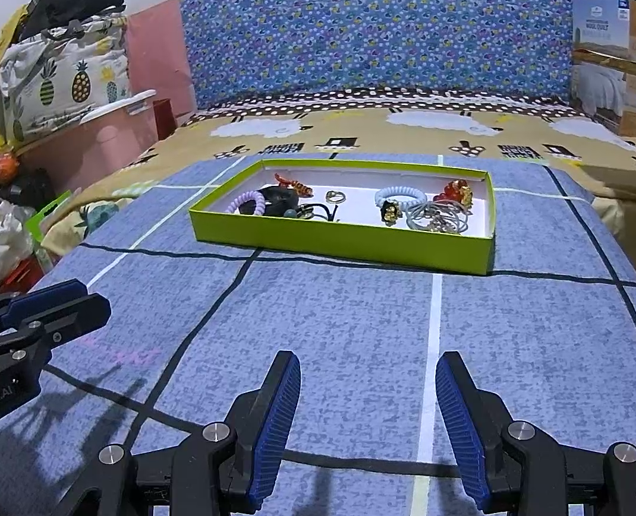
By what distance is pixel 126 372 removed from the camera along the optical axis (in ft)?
0.70

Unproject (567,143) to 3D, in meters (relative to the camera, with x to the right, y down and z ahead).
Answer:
(0.653, -0.317, 0.777)

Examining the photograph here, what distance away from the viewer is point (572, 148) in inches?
28.94

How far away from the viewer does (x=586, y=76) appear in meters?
0.99

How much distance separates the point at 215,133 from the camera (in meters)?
1.08

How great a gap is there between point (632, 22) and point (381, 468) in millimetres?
1371

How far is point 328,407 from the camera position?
7.20 inches

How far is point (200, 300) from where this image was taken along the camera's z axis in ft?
0.90

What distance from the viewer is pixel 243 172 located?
0.43m

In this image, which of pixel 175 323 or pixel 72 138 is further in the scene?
pixel 72 138

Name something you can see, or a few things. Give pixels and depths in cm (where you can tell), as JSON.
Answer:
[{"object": "lilac coil hair tie", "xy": [242, 199]}, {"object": "pale blue coil tie", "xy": [401, 192]}, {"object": "shallow lime-green box", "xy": [345, 241], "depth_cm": 29.0}, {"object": "red ornament", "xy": [457, 192], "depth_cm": 33.9}, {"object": "small ring", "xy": [336, 196]}]

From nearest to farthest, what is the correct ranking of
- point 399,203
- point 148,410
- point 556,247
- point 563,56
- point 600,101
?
point 148,410 < point 556,247 < point 399,203 < point 600,101 < point 563,56

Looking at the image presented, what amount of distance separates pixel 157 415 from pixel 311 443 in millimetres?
92

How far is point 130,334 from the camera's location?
249mm

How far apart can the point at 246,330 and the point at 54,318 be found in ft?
0.42

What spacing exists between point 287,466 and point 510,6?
162.0 centimetres

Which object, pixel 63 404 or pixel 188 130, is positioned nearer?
pixel 63 404

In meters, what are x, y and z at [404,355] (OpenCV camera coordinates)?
(0.050, 0.058, 0.207)
